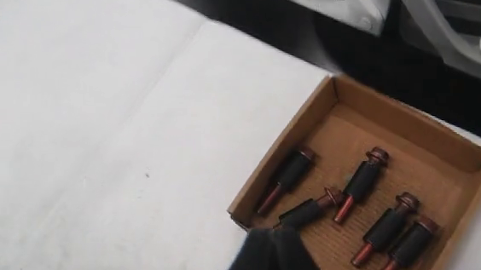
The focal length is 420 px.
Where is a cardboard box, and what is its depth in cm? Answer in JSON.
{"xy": [345, 118], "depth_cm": 39.3}
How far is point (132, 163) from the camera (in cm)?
41.0
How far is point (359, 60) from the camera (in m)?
0.42
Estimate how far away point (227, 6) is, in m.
0.47
